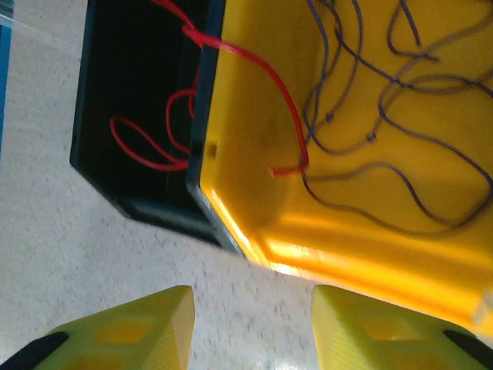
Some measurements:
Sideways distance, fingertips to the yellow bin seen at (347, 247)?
Around 4.3 centimetres right.
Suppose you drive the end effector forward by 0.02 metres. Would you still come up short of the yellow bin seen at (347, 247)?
Yep
